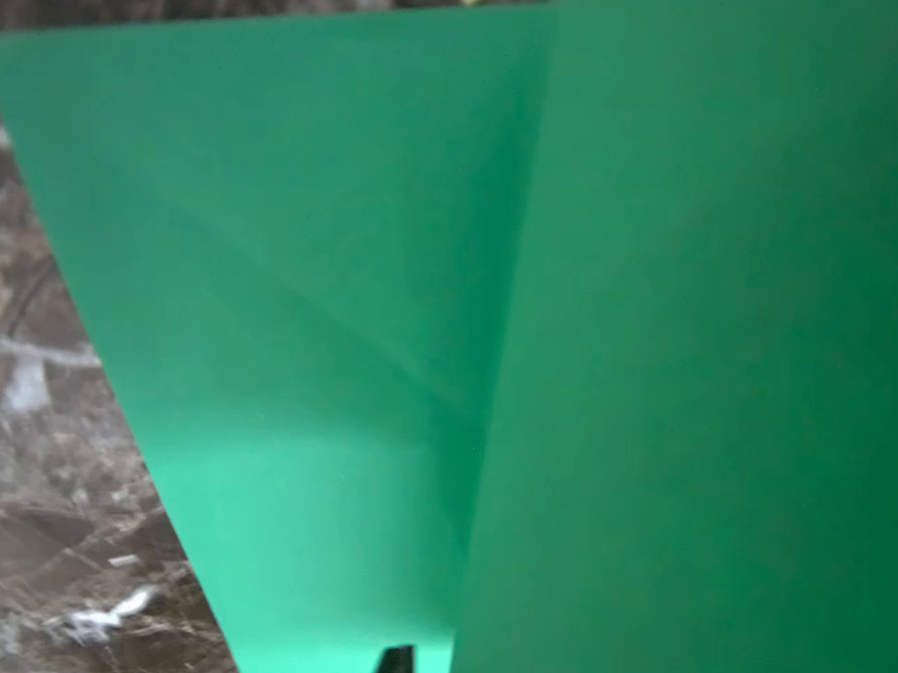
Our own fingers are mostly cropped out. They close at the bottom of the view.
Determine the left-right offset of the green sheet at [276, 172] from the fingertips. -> 3 centimetres left
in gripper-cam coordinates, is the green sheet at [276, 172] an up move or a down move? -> up
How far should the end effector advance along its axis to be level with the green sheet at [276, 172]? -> 4 centimetres
